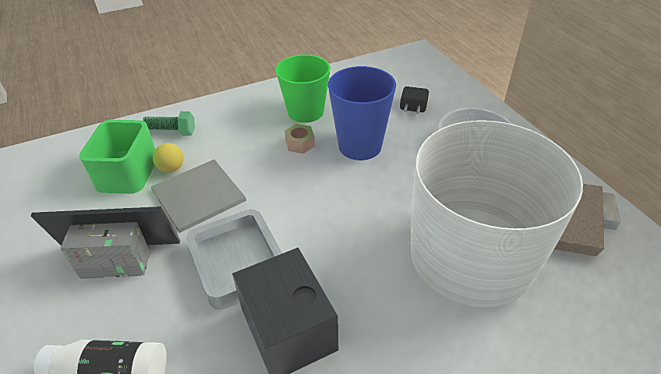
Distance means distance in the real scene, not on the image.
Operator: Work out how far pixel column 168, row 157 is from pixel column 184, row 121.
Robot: Approx. 8.5 cm.
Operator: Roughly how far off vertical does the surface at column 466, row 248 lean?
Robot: Approx. 2 deg.
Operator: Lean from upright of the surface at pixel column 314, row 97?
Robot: Approx. 9 deg.
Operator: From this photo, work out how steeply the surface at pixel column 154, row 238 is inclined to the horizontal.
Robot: Approx. 78 deg.
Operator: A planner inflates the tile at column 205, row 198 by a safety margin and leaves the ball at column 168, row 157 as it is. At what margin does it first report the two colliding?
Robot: Approx. 0.8 cm.
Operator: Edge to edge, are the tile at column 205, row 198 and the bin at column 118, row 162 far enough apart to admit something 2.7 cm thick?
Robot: No.
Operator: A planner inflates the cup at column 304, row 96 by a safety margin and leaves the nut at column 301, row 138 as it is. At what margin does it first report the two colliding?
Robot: Approx. 2.7 cm.
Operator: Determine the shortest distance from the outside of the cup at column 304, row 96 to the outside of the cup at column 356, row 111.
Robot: Approx. 3.7 cm.
